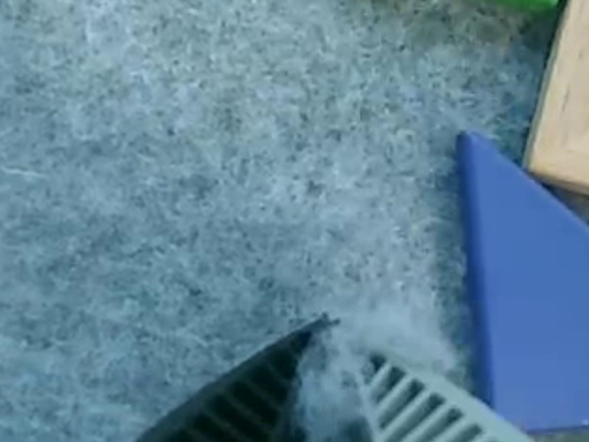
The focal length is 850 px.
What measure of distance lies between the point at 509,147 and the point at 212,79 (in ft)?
0.161

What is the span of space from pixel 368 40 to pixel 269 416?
0.063 meters

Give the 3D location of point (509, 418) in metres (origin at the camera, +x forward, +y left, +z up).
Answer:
(0.120, -0.031, -0.029)

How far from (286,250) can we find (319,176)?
0.013 metres

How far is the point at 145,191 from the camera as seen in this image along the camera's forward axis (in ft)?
0.453

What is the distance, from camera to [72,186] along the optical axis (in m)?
0.139

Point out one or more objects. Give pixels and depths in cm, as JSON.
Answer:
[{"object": "dark blue triangle", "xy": [584, 324], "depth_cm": 12.1}]

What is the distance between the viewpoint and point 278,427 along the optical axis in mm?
107

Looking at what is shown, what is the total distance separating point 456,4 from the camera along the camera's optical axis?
0.446 ft

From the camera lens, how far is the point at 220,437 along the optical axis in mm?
104

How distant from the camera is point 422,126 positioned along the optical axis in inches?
5.32

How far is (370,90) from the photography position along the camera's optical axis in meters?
0.136

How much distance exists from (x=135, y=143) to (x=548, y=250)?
0.220 ft

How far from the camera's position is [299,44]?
138 mm

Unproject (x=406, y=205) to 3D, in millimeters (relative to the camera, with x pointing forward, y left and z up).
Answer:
(134, -18, 3)
